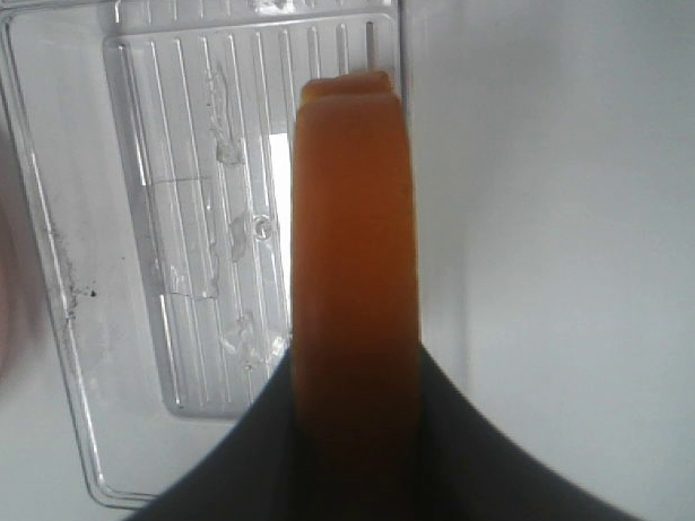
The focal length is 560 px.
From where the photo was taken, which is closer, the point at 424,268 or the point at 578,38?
the point at 578,38

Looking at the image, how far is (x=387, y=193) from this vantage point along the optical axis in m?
0.075

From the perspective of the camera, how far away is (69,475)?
29.8 centimetres

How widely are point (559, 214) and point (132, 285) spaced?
0.183 m

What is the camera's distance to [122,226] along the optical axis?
0.812ft

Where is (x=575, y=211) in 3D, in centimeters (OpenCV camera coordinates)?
(8.4, -1.8, 20.8)

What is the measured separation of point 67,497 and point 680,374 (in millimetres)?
296

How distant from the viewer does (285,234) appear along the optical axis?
23.4 cm

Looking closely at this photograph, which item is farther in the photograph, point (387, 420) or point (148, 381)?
point (148, 381)

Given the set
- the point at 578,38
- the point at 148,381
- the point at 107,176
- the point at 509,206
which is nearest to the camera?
the point at 578,38

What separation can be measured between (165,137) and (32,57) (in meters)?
0.064

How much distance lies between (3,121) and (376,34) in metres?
0.165

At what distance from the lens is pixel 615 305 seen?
0.709 feet

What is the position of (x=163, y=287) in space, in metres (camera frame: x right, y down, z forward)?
(-0.082, 0.012, 0.252)

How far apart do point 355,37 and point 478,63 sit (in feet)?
0.149

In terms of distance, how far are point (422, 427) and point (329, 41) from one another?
161mm

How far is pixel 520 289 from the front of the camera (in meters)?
0.222

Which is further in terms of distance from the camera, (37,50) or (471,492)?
(37,50)

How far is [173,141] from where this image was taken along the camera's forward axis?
0.756ft

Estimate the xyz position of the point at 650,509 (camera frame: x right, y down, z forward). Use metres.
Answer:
(0.124, 0.102, 0.239)

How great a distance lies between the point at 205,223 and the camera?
0.239 metres

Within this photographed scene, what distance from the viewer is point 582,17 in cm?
18.8

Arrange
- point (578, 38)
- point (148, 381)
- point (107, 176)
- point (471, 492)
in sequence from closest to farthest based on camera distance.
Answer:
point (471, 492) → point (578, 38) → point (107, 176) → point (148, 381)
